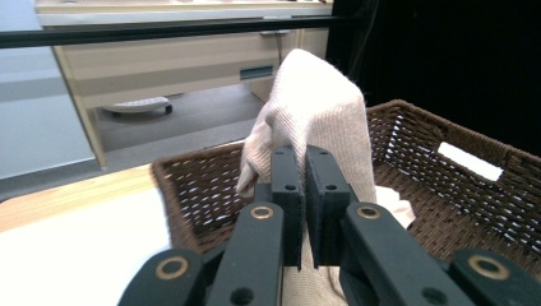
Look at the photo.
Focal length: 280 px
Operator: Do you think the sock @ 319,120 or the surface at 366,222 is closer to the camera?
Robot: surface at 366,222
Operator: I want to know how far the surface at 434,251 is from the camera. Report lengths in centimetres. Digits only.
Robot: 33.9
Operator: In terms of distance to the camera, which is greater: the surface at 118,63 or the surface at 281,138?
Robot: surface at 118,63
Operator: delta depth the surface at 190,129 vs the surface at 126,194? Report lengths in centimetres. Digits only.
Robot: 137.6
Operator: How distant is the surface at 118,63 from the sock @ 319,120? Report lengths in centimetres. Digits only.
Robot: 139.1
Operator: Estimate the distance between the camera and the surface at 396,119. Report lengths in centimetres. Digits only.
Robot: 44.6
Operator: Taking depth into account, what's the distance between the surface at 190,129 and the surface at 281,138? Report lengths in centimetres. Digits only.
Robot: 175.6
